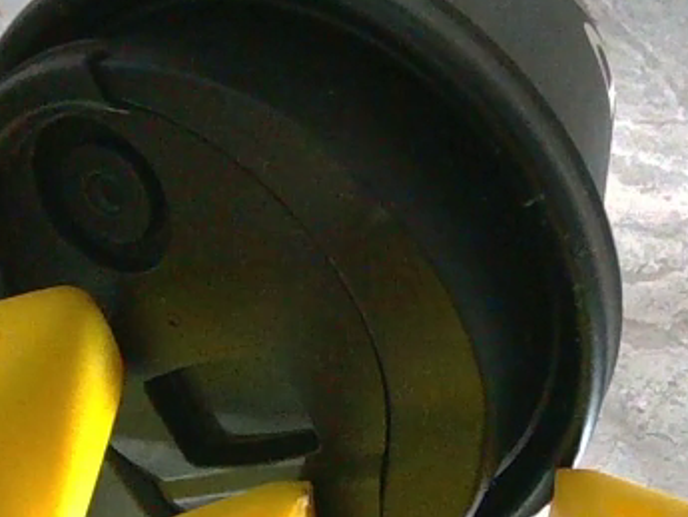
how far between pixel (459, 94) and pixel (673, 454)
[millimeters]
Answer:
173
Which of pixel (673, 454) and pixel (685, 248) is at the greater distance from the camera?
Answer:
pixel (673, 454)
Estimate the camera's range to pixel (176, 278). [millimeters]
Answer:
87
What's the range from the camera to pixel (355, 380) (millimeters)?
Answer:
80
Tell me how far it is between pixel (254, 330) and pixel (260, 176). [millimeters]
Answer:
19
